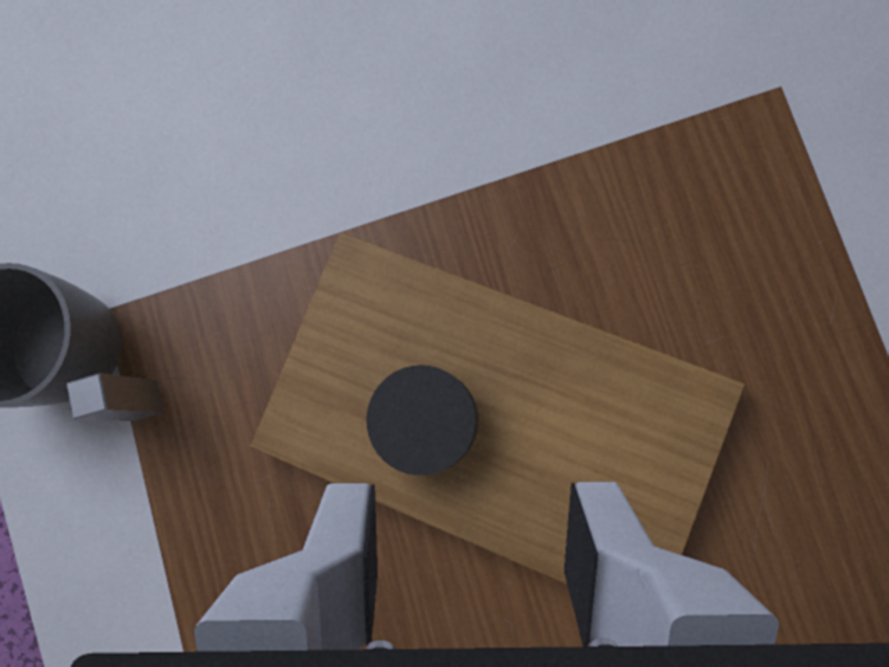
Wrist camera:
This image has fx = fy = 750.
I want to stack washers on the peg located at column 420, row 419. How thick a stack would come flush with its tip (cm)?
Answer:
2.2
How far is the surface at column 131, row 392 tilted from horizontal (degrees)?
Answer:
90
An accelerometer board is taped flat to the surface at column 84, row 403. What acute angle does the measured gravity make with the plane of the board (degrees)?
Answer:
90
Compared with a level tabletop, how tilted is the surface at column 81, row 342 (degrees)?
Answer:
88
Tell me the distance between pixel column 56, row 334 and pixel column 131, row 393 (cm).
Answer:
6.8
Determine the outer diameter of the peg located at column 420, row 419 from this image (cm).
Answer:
4.8
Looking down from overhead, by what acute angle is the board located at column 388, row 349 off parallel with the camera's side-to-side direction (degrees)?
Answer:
22
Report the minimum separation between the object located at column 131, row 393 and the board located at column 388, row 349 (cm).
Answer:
5.5
